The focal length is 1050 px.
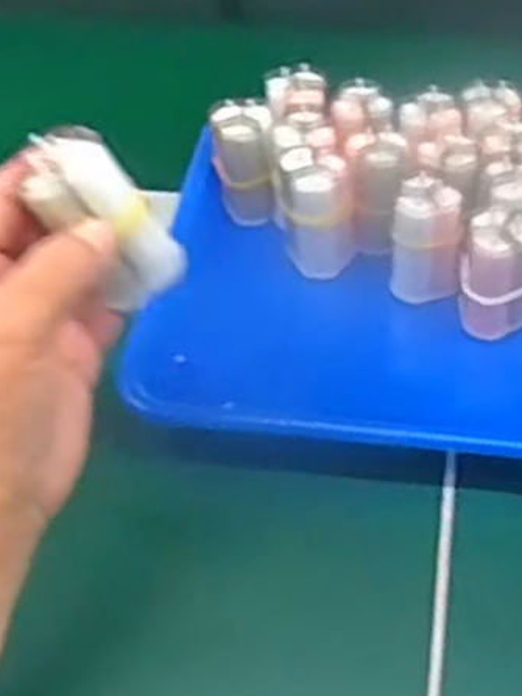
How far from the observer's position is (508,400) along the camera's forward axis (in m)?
0.574

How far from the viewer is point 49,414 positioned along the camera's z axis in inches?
15.89

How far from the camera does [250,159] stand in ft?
1.944

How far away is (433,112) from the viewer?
578mm

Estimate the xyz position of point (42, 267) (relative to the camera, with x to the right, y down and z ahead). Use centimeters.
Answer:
(-7.6, -2.8, 38.3)

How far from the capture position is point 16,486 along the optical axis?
1.283 feet

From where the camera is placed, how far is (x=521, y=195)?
0.529 metres

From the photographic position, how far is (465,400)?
58.5cm

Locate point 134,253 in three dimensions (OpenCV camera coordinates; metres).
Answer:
(-0.048, -0.036, 0.418)

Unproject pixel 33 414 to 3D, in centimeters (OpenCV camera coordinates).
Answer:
(-8.2, 2.5, 39.2)

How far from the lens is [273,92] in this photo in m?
0.601

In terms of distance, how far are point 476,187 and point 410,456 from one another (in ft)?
0.474

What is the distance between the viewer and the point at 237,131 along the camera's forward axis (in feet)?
1.909
